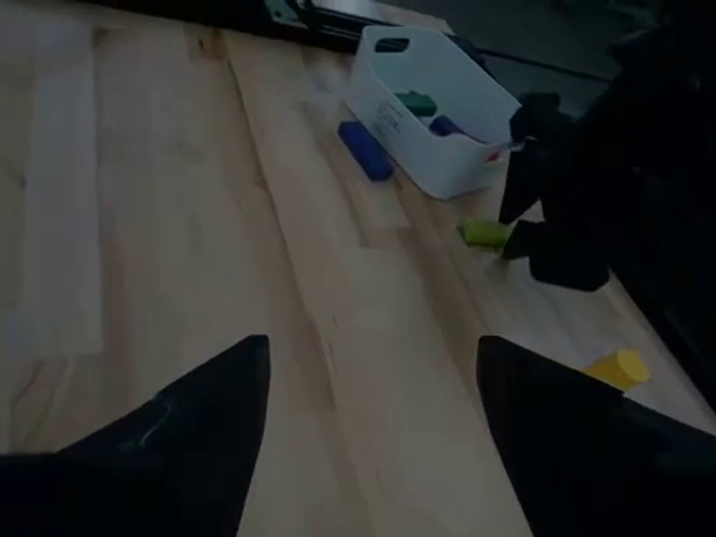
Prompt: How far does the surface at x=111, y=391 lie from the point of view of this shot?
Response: approximately 27.2 centimetres

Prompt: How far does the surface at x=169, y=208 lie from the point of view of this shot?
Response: approximately 37.1 centimetres

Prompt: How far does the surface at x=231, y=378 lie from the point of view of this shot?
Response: approximately 8.0 centimetres

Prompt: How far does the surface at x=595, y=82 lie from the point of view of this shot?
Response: approximately 362.6 centimetres

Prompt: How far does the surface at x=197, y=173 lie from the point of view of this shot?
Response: approximately 40.5 centimetres

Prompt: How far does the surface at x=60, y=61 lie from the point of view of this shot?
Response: approximately 42.4 centimetres

